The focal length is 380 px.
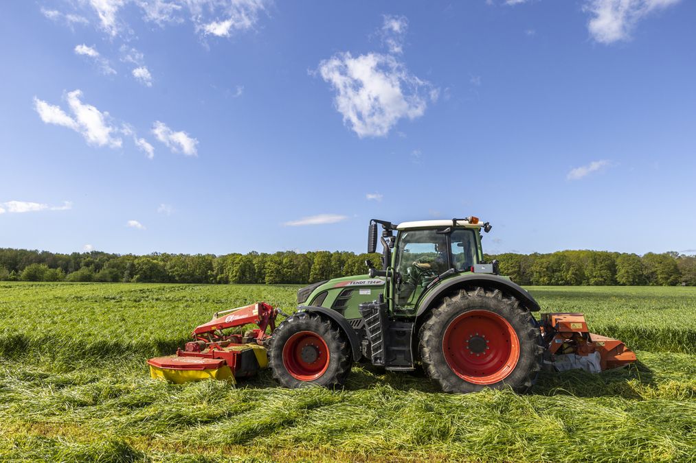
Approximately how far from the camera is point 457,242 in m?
5.54

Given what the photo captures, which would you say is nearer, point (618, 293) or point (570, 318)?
point (570, 318)

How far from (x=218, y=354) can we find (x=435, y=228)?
3.67 metres

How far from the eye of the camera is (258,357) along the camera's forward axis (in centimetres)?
573

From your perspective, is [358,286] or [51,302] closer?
[358,286]

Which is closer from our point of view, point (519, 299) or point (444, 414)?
point (444, 414)

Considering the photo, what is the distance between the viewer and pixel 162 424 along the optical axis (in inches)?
159

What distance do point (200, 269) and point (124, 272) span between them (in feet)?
37.7

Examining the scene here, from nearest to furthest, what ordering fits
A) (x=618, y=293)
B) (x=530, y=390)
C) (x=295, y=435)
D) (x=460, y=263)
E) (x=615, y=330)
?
(x=295, y=435)
(x=530, y=390)
(x=460, y=263)
(x=615, y=330)
(x=618, y=293)

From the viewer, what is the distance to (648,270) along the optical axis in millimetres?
61406

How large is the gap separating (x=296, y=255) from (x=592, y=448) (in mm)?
63396

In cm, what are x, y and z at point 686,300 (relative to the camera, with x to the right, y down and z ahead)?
(2324, 477, 2581)

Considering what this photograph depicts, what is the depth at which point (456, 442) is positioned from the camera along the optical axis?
346 cm

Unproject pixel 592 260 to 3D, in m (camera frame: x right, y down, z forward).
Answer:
(40.81, 4.93, 62.66)

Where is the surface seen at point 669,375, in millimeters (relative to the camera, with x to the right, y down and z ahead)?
(4867, 2184, 5684)

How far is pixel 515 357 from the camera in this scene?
15.3ft

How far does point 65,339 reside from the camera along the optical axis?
7.37m

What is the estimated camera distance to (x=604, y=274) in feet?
202

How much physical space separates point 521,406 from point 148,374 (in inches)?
222

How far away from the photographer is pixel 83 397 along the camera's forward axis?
16.0 ft

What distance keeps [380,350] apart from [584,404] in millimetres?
2373

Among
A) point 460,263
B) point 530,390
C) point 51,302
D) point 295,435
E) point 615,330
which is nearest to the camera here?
point 295,435

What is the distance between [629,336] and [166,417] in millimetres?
10178
